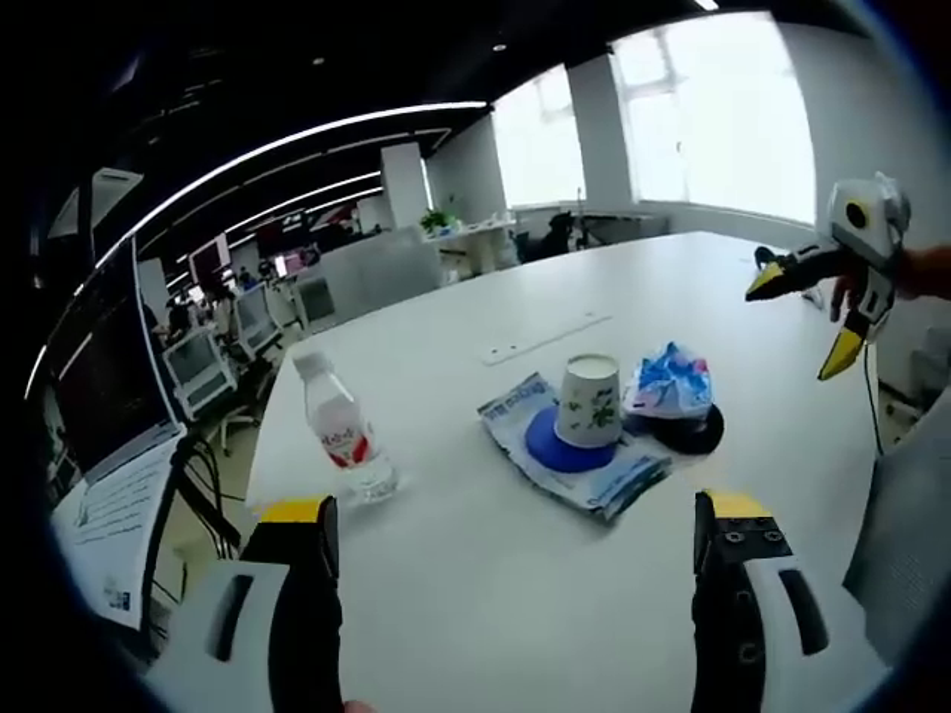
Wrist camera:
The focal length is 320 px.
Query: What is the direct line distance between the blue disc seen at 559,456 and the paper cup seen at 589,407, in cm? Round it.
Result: ~6 centimeters
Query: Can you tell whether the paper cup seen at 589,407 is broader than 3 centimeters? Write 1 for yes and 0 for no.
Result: 1
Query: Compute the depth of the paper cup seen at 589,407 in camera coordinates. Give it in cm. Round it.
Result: ~29 centimeters
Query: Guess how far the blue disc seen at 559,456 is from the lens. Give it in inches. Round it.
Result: ~12 inches
